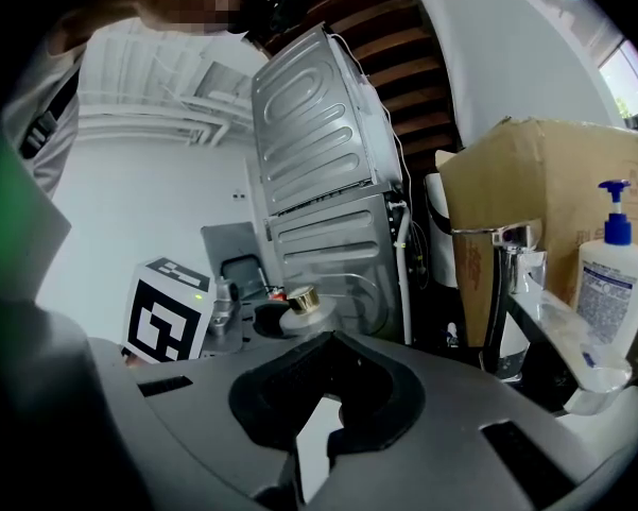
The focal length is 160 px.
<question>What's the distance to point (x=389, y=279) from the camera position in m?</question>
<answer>0.45 m.</answer>
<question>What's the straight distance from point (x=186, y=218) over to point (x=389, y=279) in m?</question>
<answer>2.00 m.</answer>
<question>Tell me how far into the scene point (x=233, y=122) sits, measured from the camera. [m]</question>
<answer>1.46 m.</answer>
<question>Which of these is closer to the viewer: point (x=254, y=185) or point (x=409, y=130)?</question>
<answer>Point (x=409, y=130).</answer>
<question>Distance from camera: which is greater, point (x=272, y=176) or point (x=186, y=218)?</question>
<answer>Point (x=186, y=218).</answer>
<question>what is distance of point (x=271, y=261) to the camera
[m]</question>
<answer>2.32 m.</answer>
